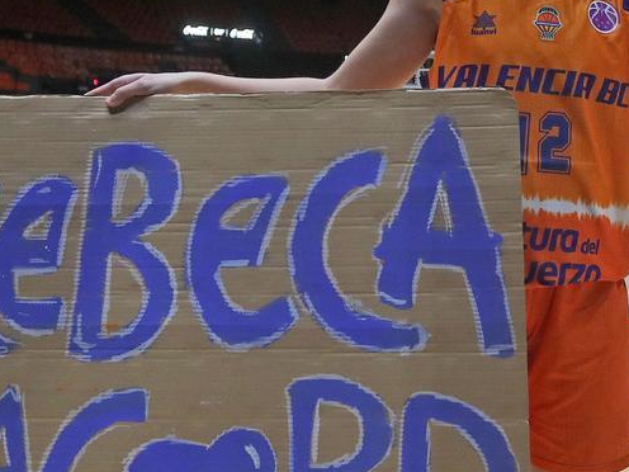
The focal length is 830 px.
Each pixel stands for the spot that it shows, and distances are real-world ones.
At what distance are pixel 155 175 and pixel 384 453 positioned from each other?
1.50 ft

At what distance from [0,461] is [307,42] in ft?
77.7

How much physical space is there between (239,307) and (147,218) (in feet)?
0.54

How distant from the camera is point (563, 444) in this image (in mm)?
1285

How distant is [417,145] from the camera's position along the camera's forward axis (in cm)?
107

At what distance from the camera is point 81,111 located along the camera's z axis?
1092mm

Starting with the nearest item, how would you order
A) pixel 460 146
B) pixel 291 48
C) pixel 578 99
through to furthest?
pixel 460 146, pixel 578 99, pixel 291 48

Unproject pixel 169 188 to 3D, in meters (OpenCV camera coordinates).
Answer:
(-0.19, -0.07, 1.10)

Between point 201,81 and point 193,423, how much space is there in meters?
0.54

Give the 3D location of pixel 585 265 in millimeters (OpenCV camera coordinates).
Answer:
(414, 42, 1285)

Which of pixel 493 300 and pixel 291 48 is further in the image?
pixel 291 48

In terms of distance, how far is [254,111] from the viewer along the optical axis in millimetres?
1082

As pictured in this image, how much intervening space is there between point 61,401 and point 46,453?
0.07m

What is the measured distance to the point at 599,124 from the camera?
129 centimetres

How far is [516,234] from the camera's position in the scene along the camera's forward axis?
1059 mm

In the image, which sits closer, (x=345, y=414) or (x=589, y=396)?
(x=345, y=414)

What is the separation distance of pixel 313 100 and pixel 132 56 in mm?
22014

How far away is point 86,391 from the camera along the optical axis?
1.10 meters

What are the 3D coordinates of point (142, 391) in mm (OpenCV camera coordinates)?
(-217, 191, 1100)

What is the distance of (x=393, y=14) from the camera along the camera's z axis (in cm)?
137

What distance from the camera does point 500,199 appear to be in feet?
3.48

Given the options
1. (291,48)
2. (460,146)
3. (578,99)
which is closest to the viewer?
(460,146)

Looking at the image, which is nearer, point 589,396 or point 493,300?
point 493,300
